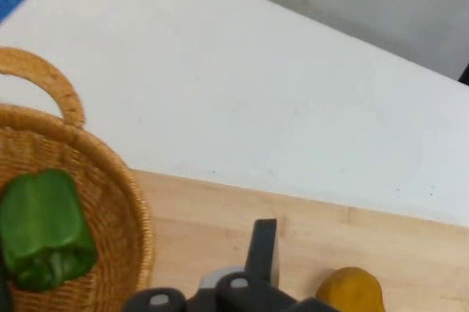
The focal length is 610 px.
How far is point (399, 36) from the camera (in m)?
1.255
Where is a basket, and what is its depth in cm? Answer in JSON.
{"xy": [101, 256], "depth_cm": 50.7}
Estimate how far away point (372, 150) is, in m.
0.660
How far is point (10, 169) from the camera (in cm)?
51.5
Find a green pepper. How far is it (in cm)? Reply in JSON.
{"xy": [43, 230], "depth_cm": 44.9}
